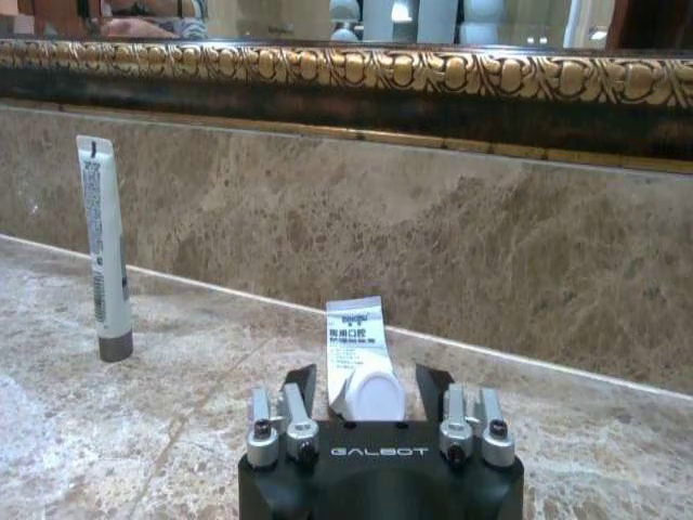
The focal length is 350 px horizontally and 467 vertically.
Question: How far into the scene is pixel column 611, row 329, counting from the camera? I need it in metres.
Answer: 0.264

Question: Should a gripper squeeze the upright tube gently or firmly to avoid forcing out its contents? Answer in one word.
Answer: Gently

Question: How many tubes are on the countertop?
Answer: Two tubes

Question: What's the depth of the slim white tube at column 103, row 247 in this frame? I need it in metres.
Answer: 0.233

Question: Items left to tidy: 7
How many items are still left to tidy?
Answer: 7 items

Question: In this picture, how far from the camera is pixel column 441, row 79? I need it in metres.
Answer: 0.264

Question: How far does the slim white tube at column 103, row 247 sit from pixel column 611, row 329? I need it in metres.
Answer: 0.365

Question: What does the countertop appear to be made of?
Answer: It appears to be made of marble or a similar polished stone.

